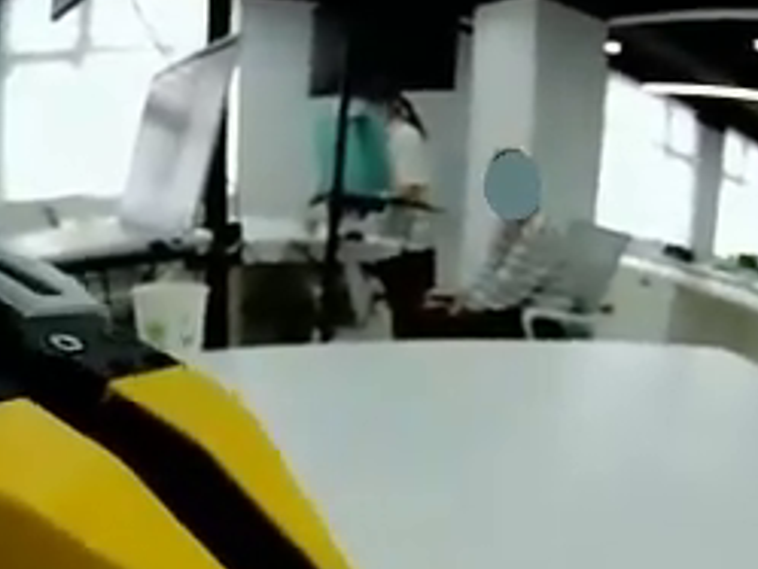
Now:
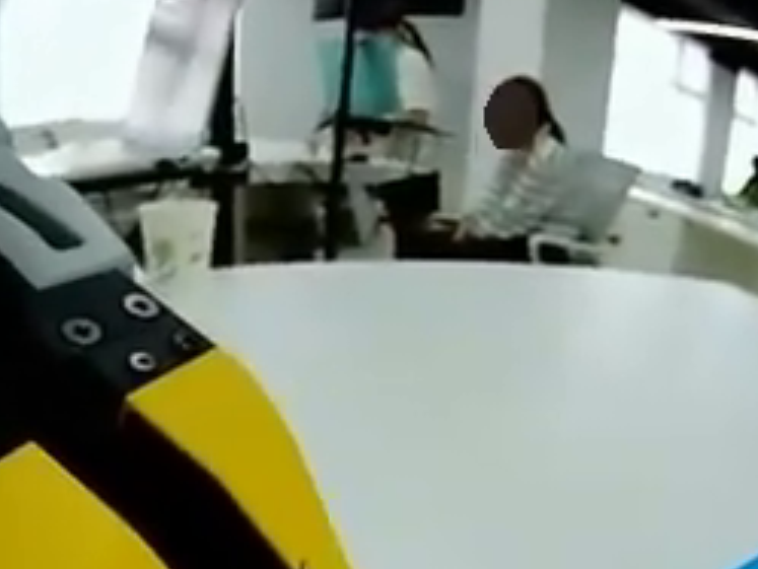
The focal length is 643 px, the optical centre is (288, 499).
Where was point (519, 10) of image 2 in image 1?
[509, 80]
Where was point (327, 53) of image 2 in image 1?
[321, 130]
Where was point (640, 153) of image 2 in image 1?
[631, 220]
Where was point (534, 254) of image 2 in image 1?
[528, 328]
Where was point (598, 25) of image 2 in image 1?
[587, 93]
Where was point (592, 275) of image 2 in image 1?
[583, 347]
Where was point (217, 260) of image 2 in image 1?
[210, 342]
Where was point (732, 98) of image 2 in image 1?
[720, 159]
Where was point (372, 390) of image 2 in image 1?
[359, 474]
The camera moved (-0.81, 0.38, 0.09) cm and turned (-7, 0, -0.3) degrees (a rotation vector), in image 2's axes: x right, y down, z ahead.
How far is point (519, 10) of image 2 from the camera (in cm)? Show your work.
Same point in image 1: (509, 80)
Lens distortion: too large to triangulate
Depth by eye ~ 296.5 cm
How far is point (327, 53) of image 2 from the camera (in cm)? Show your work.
Same point in image 1: (321, 130)
Lens distortion: too large to triangulate
Depth by eye ~ 160.5 cm
